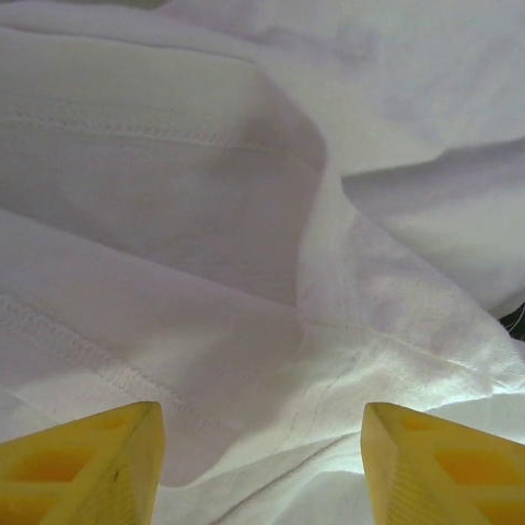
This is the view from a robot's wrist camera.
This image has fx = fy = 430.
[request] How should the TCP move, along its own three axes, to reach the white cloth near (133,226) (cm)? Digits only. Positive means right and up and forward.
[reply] -3.8, 2.0, 4.6
